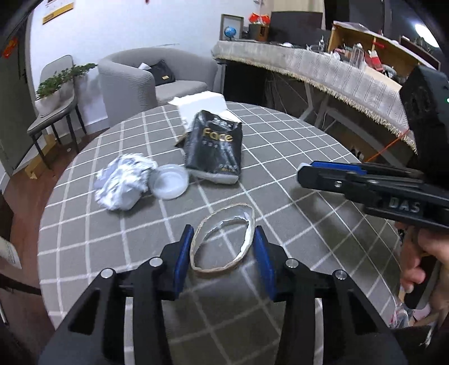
For a grab at the centre of this view, which way should the robot correct to get the silvery wrapper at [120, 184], left or right? Left.
Suppose the robot wants the silvery wrapper dead centre in its view. Should it rotate the camera right or left? Left.
